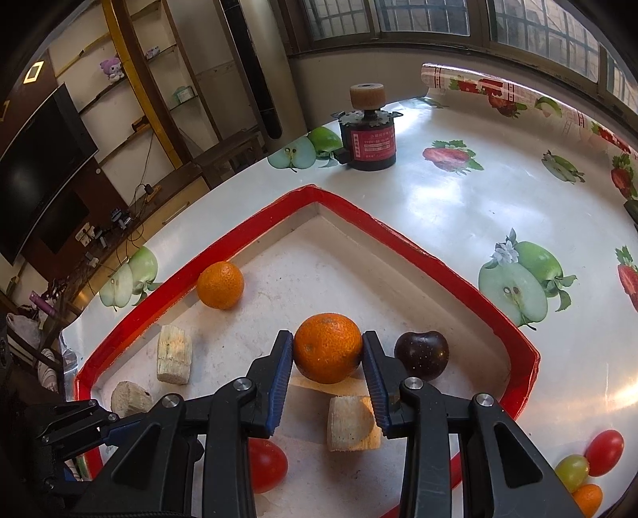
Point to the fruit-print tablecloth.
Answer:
(439,199)

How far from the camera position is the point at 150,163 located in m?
1.395

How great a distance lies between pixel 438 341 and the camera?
4.22 inches

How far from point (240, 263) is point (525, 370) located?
0.206 metres

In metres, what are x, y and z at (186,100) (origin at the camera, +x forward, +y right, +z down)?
(1.218, -1.001, -1.256)

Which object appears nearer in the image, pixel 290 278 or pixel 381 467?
pixel 381 467

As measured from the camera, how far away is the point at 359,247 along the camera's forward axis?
0.584 ft

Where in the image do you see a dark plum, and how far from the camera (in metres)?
[422,355], 0.106 metres

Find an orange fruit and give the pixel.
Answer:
[586, 498]

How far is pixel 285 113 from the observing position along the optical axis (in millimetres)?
1517

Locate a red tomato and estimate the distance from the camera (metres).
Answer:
(266,464), 0.085 metres

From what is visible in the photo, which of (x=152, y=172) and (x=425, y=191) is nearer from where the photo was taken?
(x=425, y=191)

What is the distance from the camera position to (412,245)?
137 millimetres

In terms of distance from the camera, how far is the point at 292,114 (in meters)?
1.561

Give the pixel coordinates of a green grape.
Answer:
[572,472]

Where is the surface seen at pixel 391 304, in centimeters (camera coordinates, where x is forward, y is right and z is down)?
(14.8, 4.1, 1.8)

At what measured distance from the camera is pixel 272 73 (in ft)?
4.066

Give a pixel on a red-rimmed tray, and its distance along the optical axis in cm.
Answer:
(433, 265), 12.9 cm

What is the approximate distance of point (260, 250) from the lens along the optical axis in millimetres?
195

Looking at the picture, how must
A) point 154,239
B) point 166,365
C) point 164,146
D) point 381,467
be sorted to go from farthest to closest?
point 164,146 > point 154,239 > point 166,365 > point 381,467

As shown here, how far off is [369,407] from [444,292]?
0.254ft

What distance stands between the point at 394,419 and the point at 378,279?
0.344 feet

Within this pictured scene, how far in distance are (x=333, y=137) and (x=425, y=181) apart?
0.131 meters
